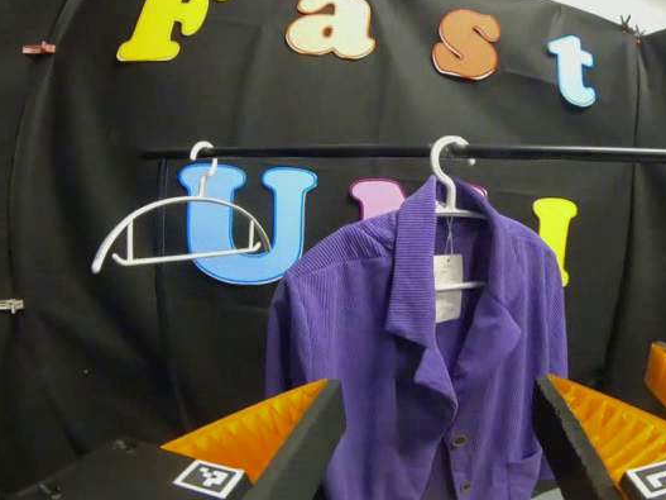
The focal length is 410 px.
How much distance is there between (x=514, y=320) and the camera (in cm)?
46.2

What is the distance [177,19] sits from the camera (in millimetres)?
873

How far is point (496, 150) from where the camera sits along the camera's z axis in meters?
0.411

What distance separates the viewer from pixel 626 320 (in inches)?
39.23

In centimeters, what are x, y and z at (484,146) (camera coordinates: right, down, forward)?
(16.9, -13.2, 41.6)

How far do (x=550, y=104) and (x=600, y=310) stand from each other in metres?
0.743

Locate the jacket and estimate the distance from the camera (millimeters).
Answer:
(420, 362), 404 millimeters

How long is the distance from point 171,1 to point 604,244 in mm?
1508

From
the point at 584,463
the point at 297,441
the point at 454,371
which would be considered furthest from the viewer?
the point at 454,371

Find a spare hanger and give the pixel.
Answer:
[176,227]

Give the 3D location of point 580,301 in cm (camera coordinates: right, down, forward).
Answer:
(71.2, 19.9, 102.2)

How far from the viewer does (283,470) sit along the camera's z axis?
0.319 feet

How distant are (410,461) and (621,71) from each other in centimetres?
137.7

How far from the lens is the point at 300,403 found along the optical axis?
146mm

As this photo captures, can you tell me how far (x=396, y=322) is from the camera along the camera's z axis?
1.286 ft

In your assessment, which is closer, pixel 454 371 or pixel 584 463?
pixel 584 463

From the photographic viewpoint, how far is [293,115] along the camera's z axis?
0.931 meters

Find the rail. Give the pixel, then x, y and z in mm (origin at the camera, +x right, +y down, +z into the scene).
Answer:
(466, 152), at (151, -126, 428)

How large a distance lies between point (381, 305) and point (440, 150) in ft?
0.683
